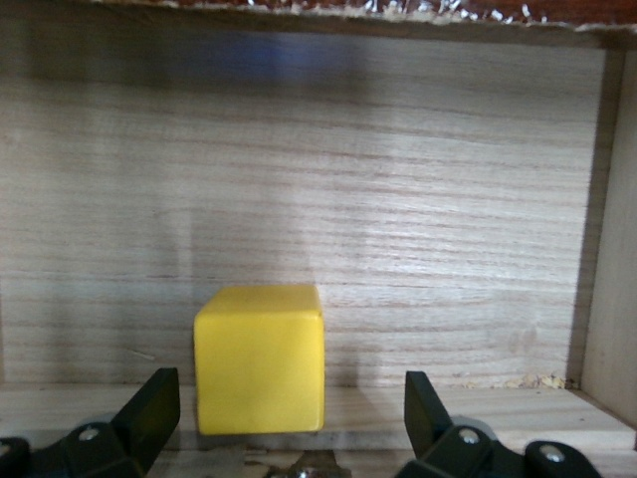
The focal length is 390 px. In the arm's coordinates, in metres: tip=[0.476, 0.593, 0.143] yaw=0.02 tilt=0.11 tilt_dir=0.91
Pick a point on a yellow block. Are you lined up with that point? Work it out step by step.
Yellow block: at (261, 358)
Going straight down, the gripper lands at: (295, 380)
Offset right in the picture ≈ -0.014 m
Offset up in the picture ≈ 0.015 m
Picture right, in the arm's axes = (cos(yaw), sin(yaw)) = (cos(0.02), sin(0.02)) = (1.000, 0.020)
Picture up, in the arm's axes = (-sin(yaw), cos(yaw)) = (-0.020, 1.000)
Move = offset right * picture right + offset up * picture up = -0.014 * (1.000, 0.020) + 0.015 * (-0.020, 1.000) = (-0.014, 0.015) m
Goal = tip + move = (0.476, 0.593) + (-0.014, 0.015) = (0.462, 0.608) m
Distance to move = sqrt((-0.014)^2 + 0.015^2) = 0.021 m
Lined up (within 0.02 m)? 0.021 >= 0.02, so no
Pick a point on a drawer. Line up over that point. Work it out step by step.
Drawer: at (398, 199)
Going straight down, the gripper lands at: (295, 380)
Offset right in the picture ≈ 0.053 m
Offset up in the picture ≈ 0.078 m
Picture right, in the arm's axes = (cos(yaw), sin(yaw)) = (cos(0.02), sin(0.02)) = (1.000, 0.020)
Picture up, in the arm's axes = (-sin(yaw), cos(yaw)) = (-0.020, 1.000)
Move = offset right * picture right + offset up * picture up = 0.053 * (1.000, 0.020) + 0.078 * (-0.020, 1.000) = (0.051, 0.079) m
Goal = tip + move = (0.476, 0.593) + (0.051, 0.079) = (0.527, 0.672) m
Distance to move = sqrt(0.051^2 + 0.079^2) = 0.094 m
Lined up to begin with (within 0.02 m)? 0.094 >= 0.02, so no
